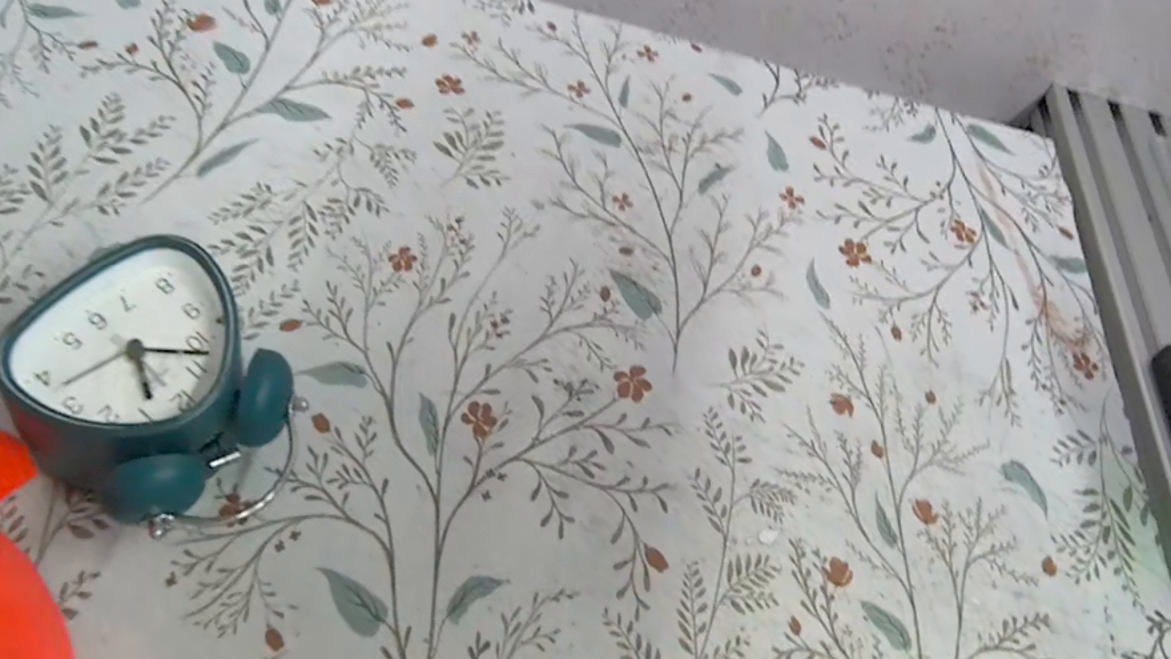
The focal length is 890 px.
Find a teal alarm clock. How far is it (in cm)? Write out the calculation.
Position in the image: (141, 401)
Edge pixels: (66, 277), (210, 479)
Size in the image = √((210 - 66)² + (479 - 277)²) = 248 px
Real size ≈ 9.1 cm
Distance = focal length · real size / size in the image = 890 · 9.1 / 248 = 32.7 cm
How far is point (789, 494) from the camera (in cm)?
39.6
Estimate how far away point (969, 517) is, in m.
0.404
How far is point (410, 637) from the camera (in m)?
0.332
